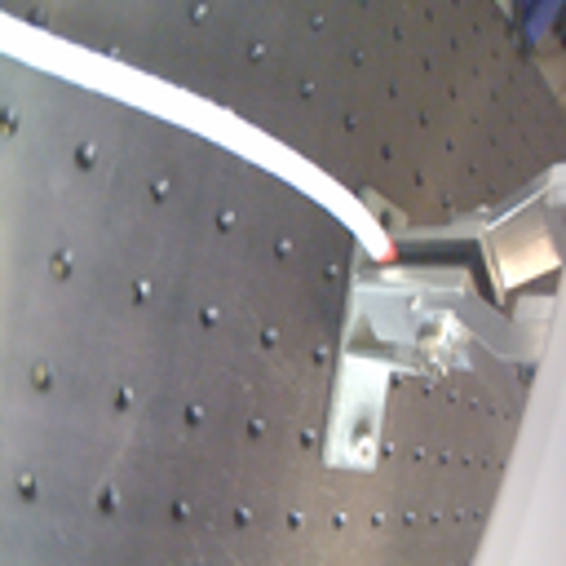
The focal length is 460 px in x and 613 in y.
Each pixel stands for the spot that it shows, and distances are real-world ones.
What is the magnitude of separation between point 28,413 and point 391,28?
19.0 centimetres

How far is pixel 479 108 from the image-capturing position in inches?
9.83

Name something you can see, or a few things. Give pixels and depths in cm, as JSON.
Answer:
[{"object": "clip", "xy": [360, 386], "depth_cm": 18.1}]

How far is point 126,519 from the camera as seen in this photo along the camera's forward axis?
0.126 meters

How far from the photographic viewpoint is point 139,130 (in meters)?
0.131

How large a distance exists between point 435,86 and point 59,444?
0.681 ft

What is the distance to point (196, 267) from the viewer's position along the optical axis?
14.2 centimetres

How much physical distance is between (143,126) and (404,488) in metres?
0.161

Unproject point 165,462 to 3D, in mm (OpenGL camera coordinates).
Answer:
(-34, -41, -134)

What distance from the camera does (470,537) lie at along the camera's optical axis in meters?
0.239

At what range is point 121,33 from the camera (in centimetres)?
12.7

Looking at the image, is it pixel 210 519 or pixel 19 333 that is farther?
pixel 210 519

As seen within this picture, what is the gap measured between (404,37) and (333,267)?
0.099 meters

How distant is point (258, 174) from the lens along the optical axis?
0.156 metres

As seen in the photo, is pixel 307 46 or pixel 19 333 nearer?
pixel 19 333

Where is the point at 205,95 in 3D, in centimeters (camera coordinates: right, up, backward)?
(-2.4, 4.5, -14.5)

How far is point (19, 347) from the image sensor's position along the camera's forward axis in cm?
10.9

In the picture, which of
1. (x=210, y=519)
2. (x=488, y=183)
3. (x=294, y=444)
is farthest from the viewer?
(x=488, y=183)
